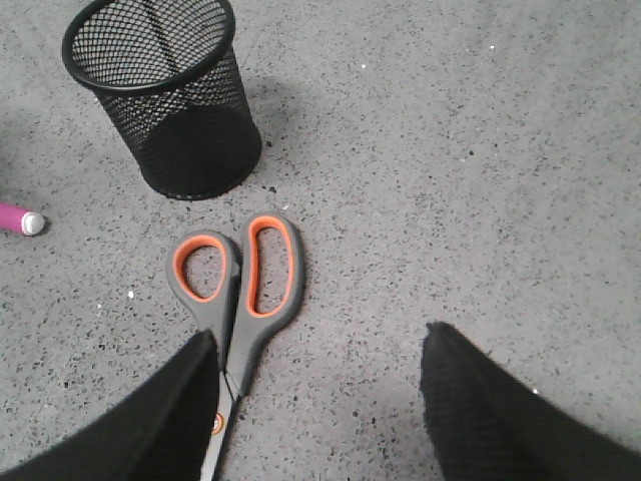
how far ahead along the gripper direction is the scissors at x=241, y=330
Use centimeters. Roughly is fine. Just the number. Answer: 12
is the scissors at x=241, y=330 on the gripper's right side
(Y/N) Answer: N.
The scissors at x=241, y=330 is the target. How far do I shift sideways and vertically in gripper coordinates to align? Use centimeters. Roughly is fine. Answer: left 4; down 7
